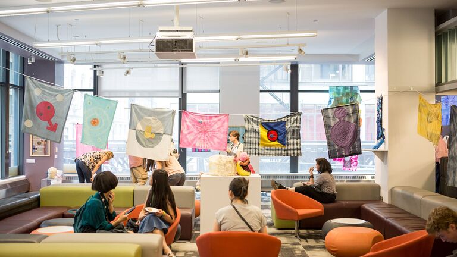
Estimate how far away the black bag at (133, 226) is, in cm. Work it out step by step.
Edge pixels: (134, 218), (134, 232)
Physical span: about 16.9 cm
Apparent span = 232 - 218 = 14 px
Focal length: about 450 px
Distance = focal length * physical span / apparent span = 450 * 16.9 / 14 = 543.2 cm
